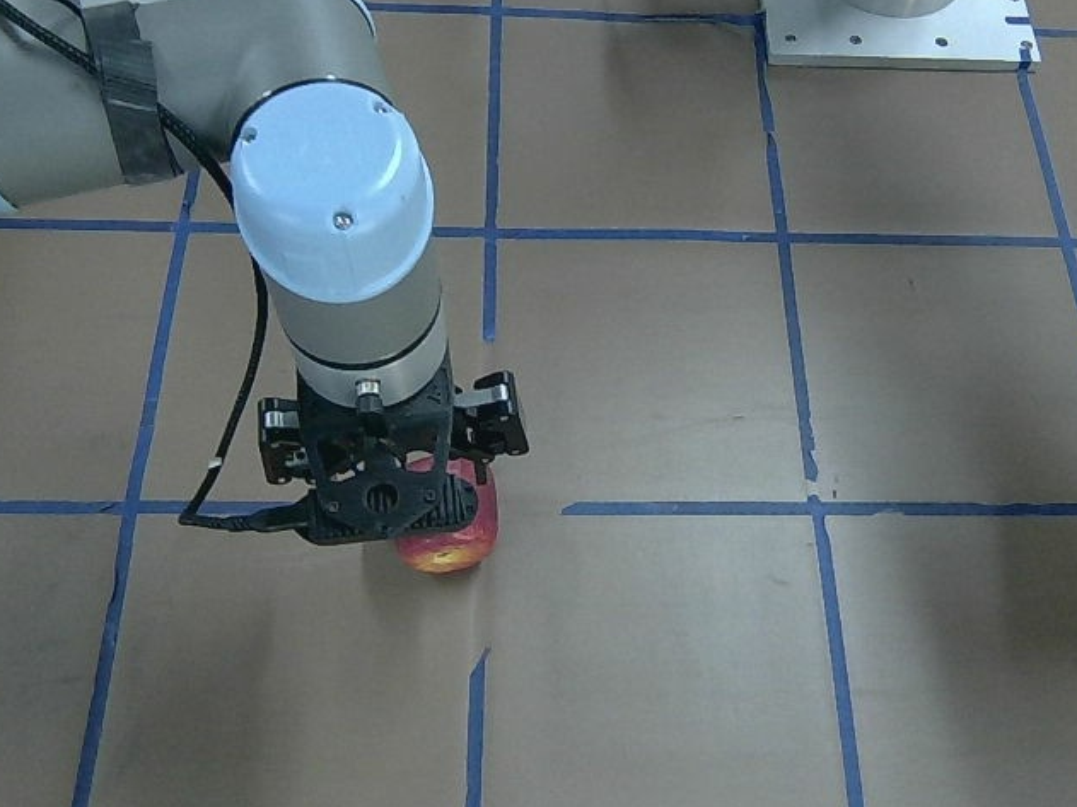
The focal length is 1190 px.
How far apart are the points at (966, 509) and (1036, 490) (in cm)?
5.6
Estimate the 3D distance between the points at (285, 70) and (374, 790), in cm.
47.2
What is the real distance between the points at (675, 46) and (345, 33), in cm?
60.2
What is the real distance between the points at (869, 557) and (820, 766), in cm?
15.3
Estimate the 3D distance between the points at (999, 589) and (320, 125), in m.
0.605
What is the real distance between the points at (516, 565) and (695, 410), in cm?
18.2
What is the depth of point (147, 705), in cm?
77.5
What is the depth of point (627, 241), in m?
0.978
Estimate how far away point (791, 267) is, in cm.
97.8
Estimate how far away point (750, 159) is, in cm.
102.5
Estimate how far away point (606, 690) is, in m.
0.796
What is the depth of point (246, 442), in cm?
87.1
